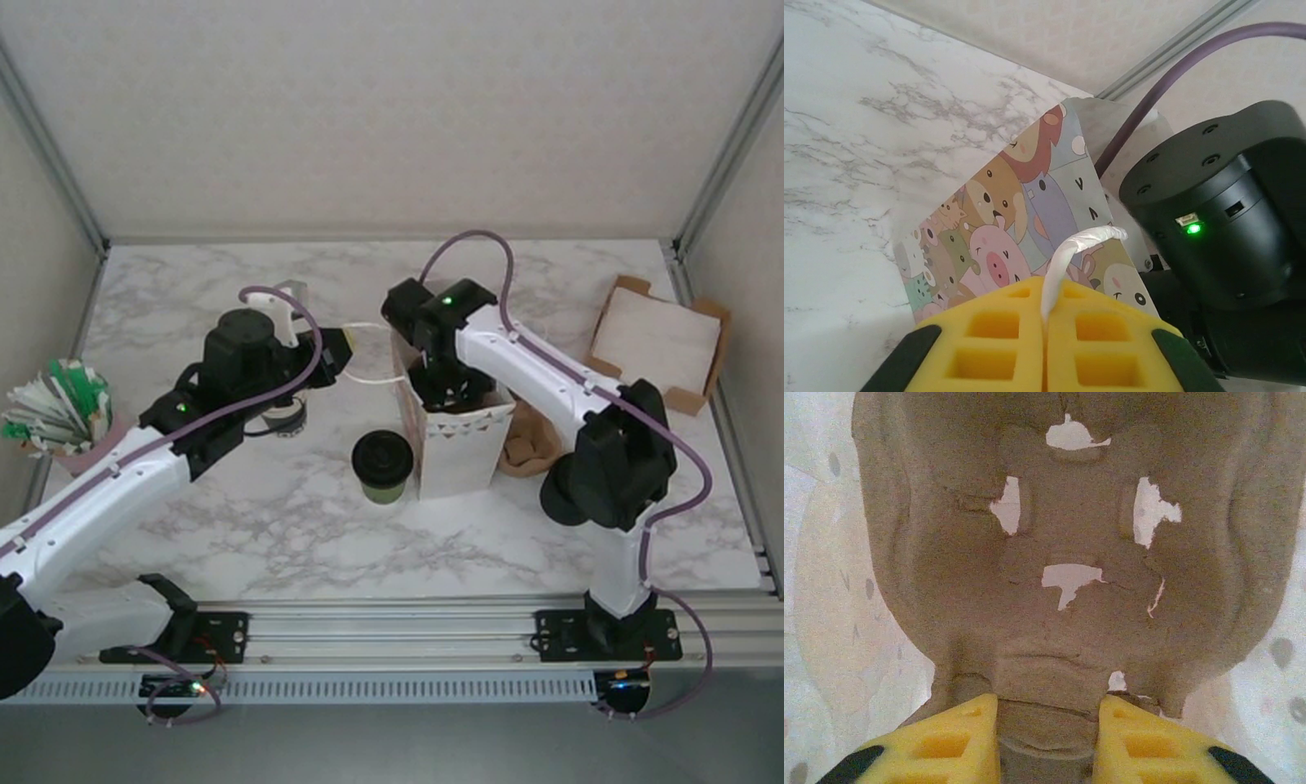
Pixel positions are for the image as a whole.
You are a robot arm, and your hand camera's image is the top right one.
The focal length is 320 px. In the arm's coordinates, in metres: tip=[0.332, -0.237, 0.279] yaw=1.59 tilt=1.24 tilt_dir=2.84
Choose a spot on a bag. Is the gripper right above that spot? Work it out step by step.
Bag: at (1019, 204)
Spot straight below the gripper: (829, 363)
Offset right in the image ≈ 0.026 m
Offset up in the image ≈ 0.068 m
Image right, in the arm's axes = (cos(yaw), sin(yaw)) = (cos(1.59), sin(1.59)) = (-0.019, 1.000)
Image up, in the arm's axes = (-sin(yaw), cos(yaw)) = (-1.000, -0.019)
Move = offset right × image right + offset up × image up = 0.026 × (-0.019, 1.000) + 0.068 × (-1.000, -0.019) = (-0.068, 0.025) m
New position = tip + move = (0.332, -0.237) + (-0.068, 0.025) = (0.264, -0.212) m
Distance to move = √((-0.068)² + 0.025²) = 0.072 m
Lined up (within 0.02 m)? 0.072 ≥ 0.02, so no
